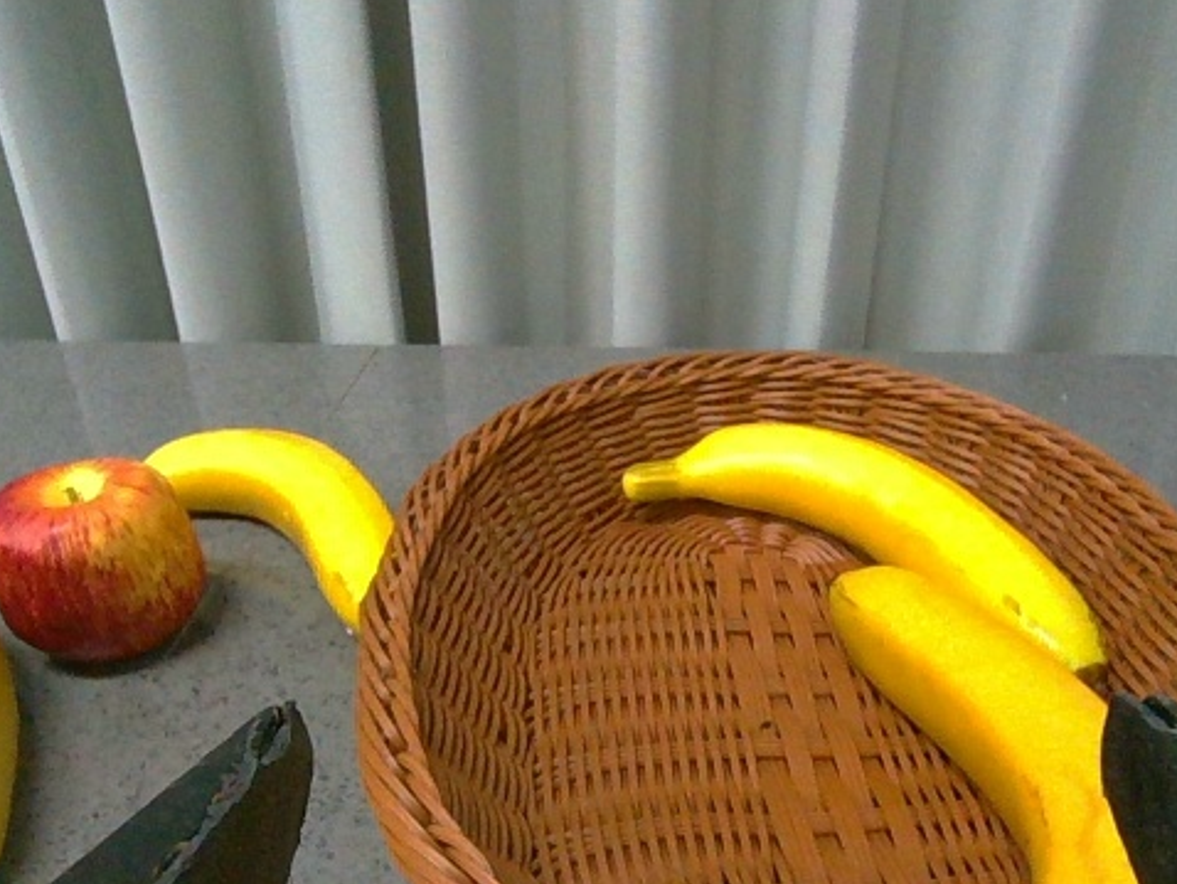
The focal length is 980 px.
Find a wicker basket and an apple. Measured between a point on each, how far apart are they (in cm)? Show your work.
Wicker basket: pixel (712, 863), depth: about 27.0 cm
Apple: pixel (89, 552), depth: about 33.1 cm
Offset across the image: about 22.0 cm
Depth offset = 33.1 - 27.0 = 6.1 cm
Straight-line distance = sqrt(offset across the image^2 + depth offset^2) = sqrt(22.0^2 + 6.1^2) = 22.8 cm
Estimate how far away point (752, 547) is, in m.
0.41
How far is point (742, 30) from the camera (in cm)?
57.9
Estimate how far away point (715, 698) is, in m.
0.33
